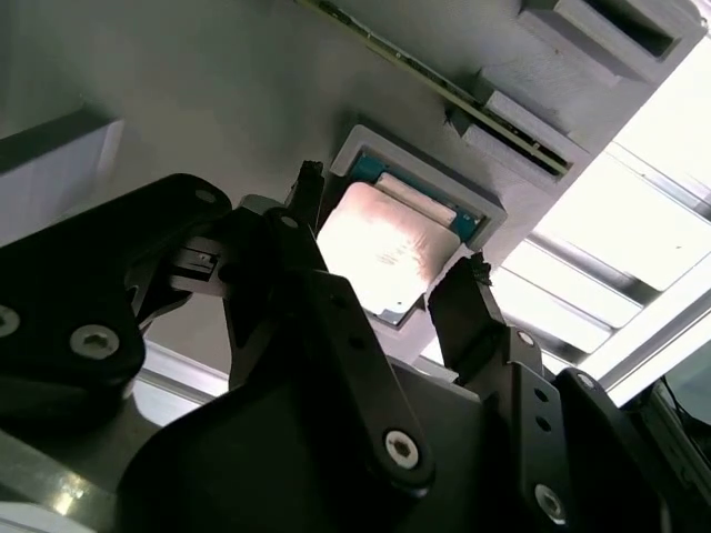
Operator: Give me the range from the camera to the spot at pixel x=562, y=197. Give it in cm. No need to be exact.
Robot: 16
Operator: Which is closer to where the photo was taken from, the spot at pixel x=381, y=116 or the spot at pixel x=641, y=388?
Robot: spot at pixel x=381, y=116
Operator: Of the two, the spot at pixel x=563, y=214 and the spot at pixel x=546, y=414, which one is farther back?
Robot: spot at pixel x=563, y=214
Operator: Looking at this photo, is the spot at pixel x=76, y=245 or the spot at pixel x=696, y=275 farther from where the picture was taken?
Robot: spot at pixel x=696, y=275
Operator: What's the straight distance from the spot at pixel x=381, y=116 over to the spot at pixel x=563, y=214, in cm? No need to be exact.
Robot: 8
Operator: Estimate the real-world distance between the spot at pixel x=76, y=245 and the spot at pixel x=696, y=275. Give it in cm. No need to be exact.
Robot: 21
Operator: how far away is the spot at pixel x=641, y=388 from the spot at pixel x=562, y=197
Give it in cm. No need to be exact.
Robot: 11
